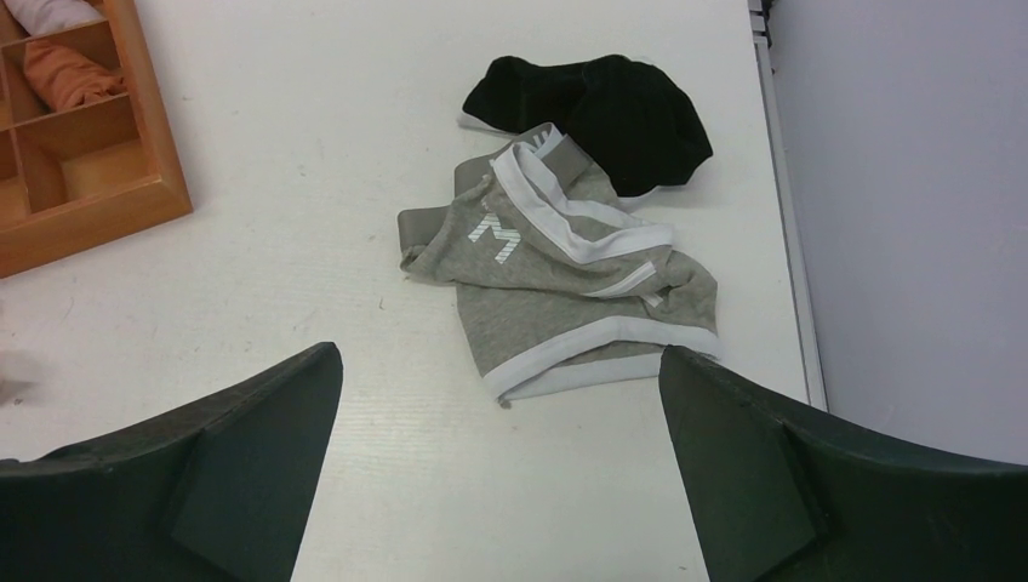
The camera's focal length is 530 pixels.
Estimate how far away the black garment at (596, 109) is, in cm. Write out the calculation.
Physical span ≈ 18.6 cm
Endpoints: (500, 58), (699, 164)
Span in pixels = √((699 - 500)² + (164 - 58)²) = 225 px
Depth = focal length × physical span / span in pixels = 530 × 18.6 / 225 = 43.8 cm
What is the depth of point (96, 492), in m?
0.06
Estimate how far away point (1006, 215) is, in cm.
29.9
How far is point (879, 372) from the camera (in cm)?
38.6
